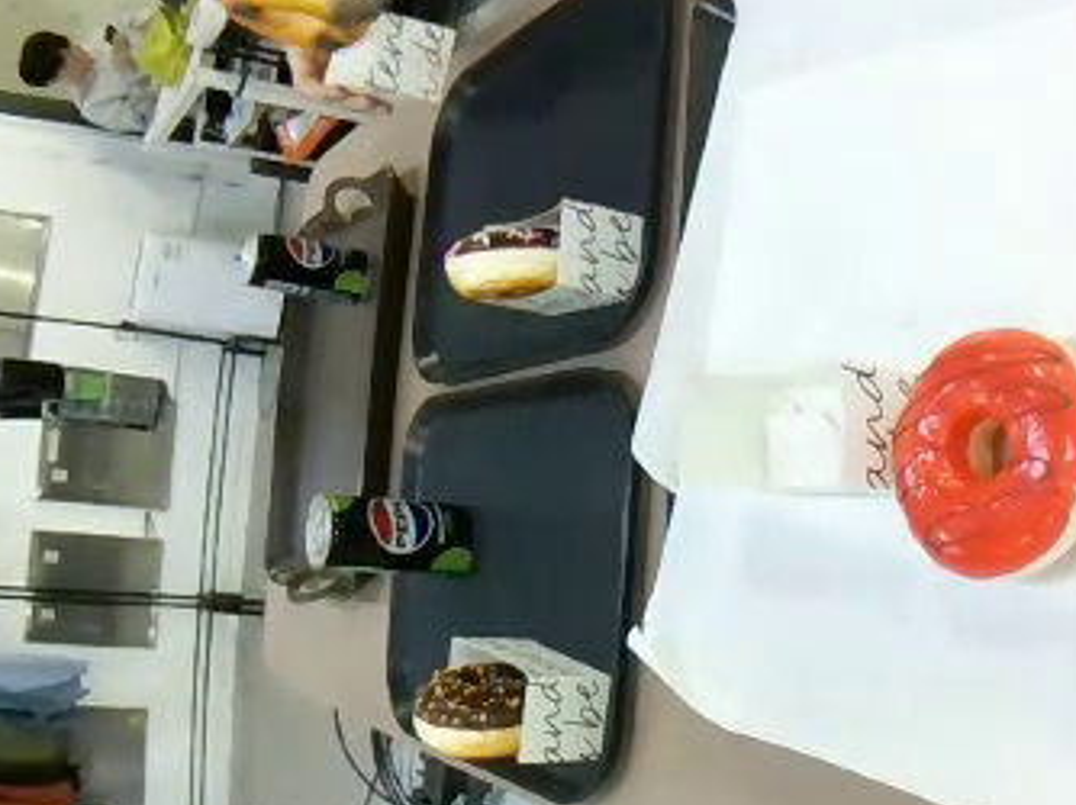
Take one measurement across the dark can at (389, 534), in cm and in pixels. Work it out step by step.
Physical span ≈ 11.7 cm
Edge pixels: (306, 530), (467, 538)
Span in pixels = √((467 - 306)² + (538 - 530)²) = 161 px
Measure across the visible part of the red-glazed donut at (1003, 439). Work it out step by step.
Physical span ≈ 8.9 cm
Edge pixels: (1001, 333), (1001, 574)
Span in pixels = 574 - 333 = 241 px
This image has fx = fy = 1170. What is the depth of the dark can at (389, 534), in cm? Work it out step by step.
Depth = focal length × physical span / span in pixels = 1170 × 11.7 / 161 = 85.0 cm
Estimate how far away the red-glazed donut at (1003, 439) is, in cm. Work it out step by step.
Depth = focal length × physical span / span in pixels = 1170 × 8.9 / 241 = 43.2 cm
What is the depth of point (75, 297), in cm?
349.4
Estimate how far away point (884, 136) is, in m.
0.496
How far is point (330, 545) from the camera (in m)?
0.769
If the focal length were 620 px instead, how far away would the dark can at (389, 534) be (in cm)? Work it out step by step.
Depth = focal length × physical span / span in pixels = 620 × 11.7 / 161 = 45.1 cm
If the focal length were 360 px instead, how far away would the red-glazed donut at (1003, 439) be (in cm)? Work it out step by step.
Depth = focal length × physical span / span in pixels = 360 × 8.9 / 241 = 13.3 cm
